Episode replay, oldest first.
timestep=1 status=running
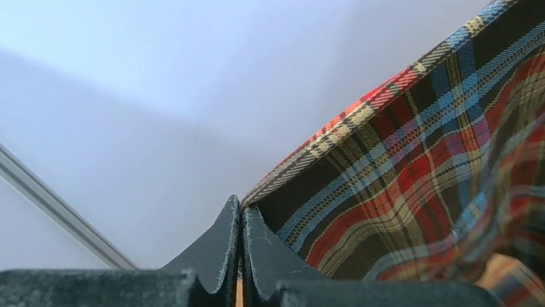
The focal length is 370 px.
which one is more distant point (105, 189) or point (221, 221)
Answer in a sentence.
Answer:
Comparing point (105, 189) with point (221, 221), the object at greater depth is point (105, 189).
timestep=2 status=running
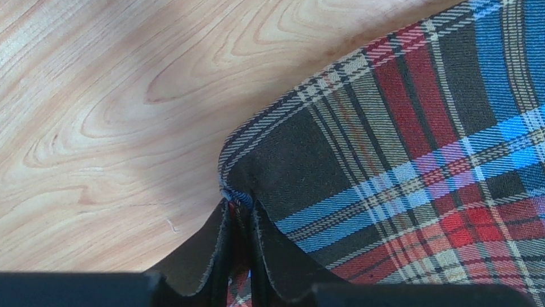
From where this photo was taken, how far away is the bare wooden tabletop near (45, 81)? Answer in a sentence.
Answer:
In this image, the depth of the bare wooden tabletop near (45, 81) is roughly 12.7 centimetres.
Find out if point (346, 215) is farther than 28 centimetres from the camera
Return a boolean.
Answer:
false
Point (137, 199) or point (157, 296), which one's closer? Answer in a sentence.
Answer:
Looking at point (157, 296) and point (137, 199), what sits nearer the lens is point (157, 296).
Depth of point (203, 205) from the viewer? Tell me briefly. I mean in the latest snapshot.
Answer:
The picture puts point (203, 205) at a depth of 15.1 centimetres.
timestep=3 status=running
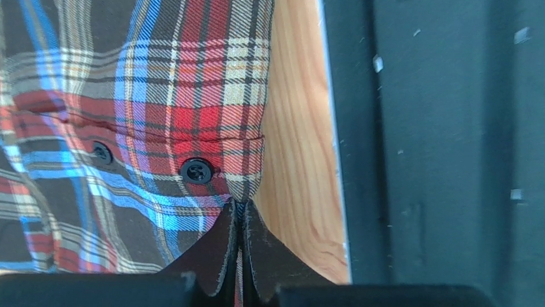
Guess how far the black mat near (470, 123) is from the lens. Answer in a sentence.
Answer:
Judging by eye, the black mat near (470, 123) is 19.1 centimetres from the camera.
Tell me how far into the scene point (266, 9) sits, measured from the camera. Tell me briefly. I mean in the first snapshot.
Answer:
Point (266, 9) has a depth from the camera of 67.9 centimetres.
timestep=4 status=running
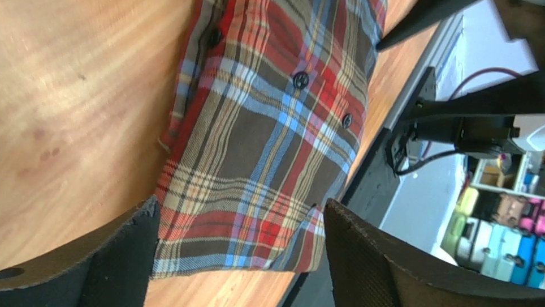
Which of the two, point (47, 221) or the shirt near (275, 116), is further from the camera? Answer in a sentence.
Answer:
From the camera's viewpoint, the farther of point (47, 221) and the shirt near (275, 116) is the shirt near (275, 116).
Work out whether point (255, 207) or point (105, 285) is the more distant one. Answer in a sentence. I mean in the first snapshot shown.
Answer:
Comparing how far point (255, 207) and point (105, 285) are from the camera, the farther is point (255, 207).
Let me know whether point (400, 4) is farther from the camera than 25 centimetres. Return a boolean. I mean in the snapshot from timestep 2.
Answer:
false
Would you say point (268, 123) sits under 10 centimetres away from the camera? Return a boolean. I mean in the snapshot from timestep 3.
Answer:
false
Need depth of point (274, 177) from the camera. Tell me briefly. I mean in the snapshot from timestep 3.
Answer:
Measured from the camera, point (274, 177) is 22.9 centimetres away.
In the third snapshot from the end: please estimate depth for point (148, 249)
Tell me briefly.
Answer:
The depth at point (148, 249) is 16.2 centimetres.
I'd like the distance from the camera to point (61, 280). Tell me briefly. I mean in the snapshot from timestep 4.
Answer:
Measured from the camera, point (61, 280) is 6.6 centimetres away.
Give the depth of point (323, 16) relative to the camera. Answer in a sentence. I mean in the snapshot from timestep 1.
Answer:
From where the picture was taken, point (323, 16) is about 72.2 centimetres away.
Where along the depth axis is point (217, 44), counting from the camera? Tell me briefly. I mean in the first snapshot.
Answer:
In camera coordinates, point (217, 44) has a depth of 67.4 centimetres.
